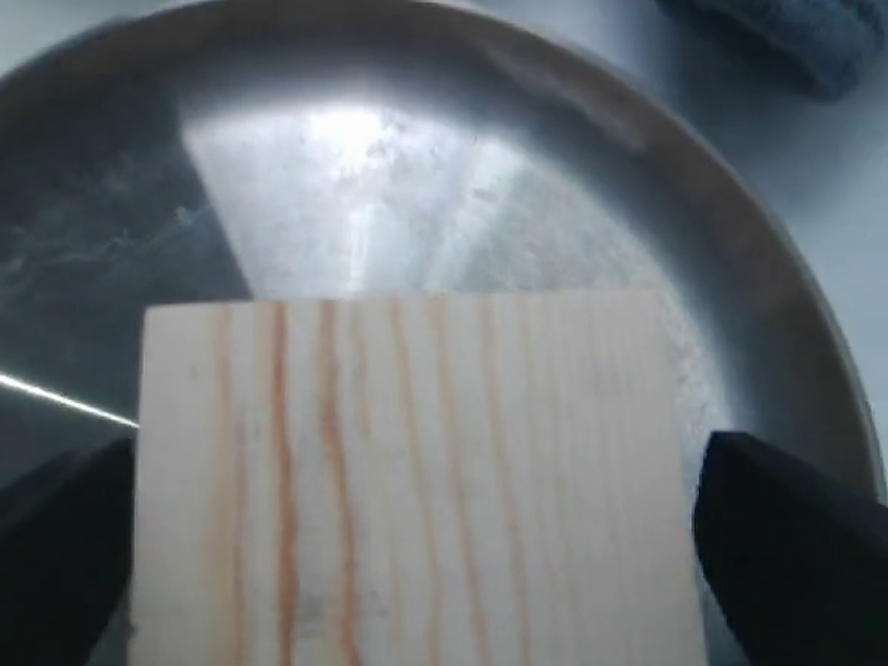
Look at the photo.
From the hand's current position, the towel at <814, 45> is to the right.
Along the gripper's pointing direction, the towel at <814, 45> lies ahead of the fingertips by 9.8 cm.
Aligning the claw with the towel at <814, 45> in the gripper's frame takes 10.0 cm to the right and 7.2 cm up.
